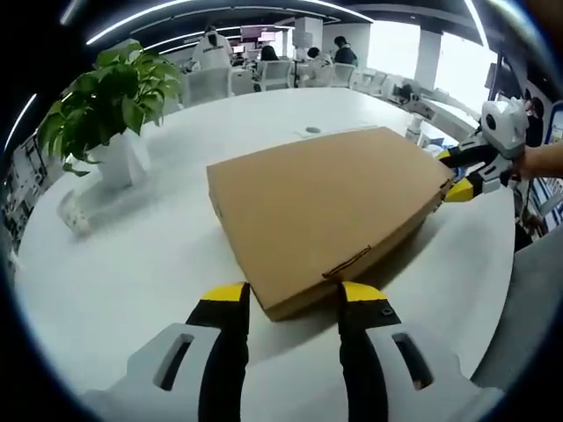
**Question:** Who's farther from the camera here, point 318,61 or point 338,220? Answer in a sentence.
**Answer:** Point 318,61 is deeper.

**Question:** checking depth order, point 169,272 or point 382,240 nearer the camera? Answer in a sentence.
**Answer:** Point 382,240 is nearer the lens.

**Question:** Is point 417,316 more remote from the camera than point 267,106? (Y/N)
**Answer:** N.

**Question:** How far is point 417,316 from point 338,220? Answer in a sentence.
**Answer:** It's about 16 centimetres.

